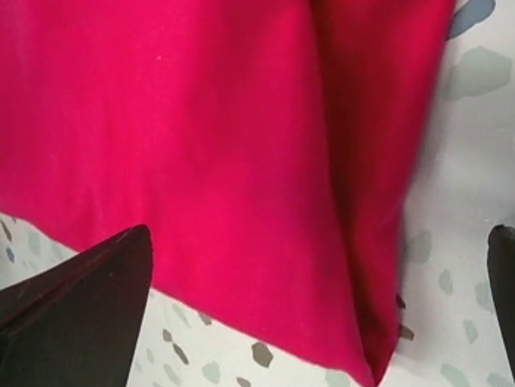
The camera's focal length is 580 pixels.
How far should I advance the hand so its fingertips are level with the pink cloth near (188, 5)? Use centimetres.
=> approx. 4.8 cm
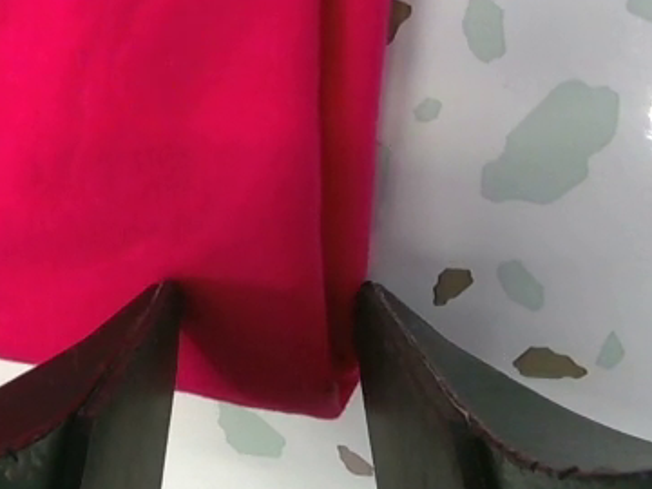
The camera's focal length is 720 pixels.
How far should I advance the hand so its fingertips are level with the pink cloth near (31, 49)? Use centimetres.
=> approx. 2.6 cm
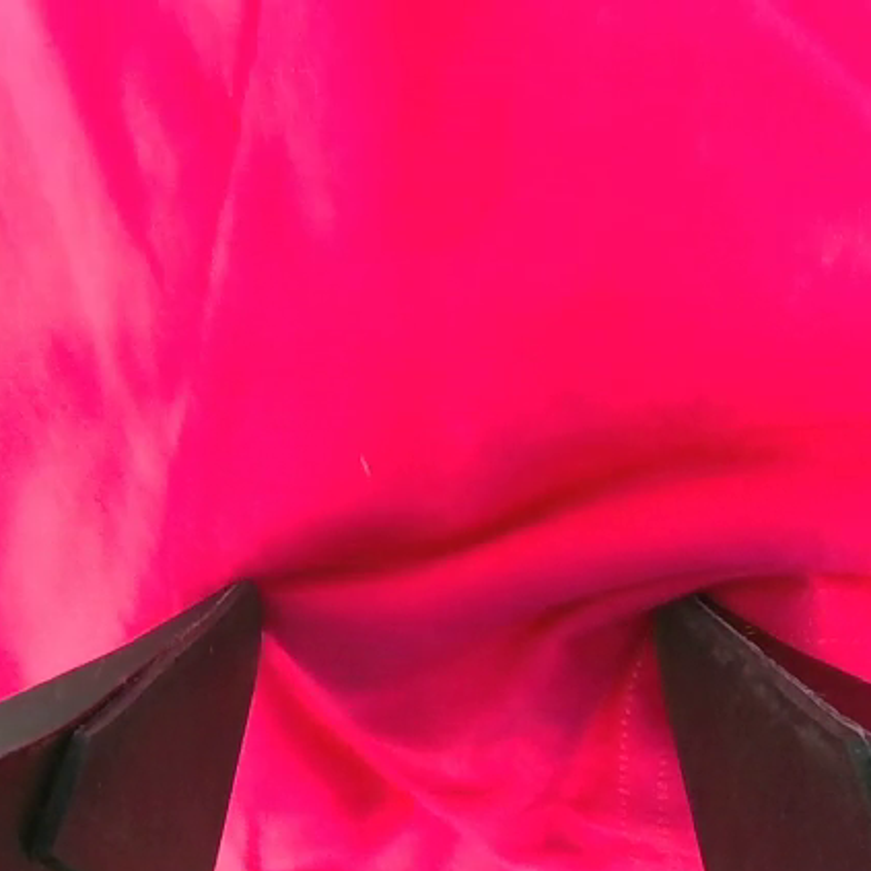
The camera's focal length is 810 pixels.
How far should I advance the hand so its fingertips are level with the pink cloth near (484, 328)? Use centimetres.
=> approx. 1.6 cm
